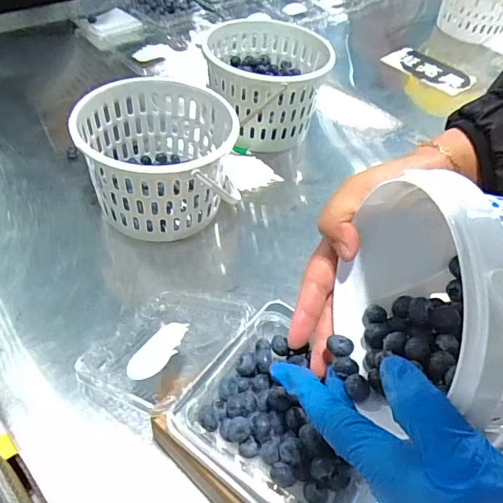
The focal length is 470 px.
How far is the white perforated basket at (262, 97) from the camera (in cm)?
66.9
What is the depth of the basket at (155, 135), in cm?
54.2
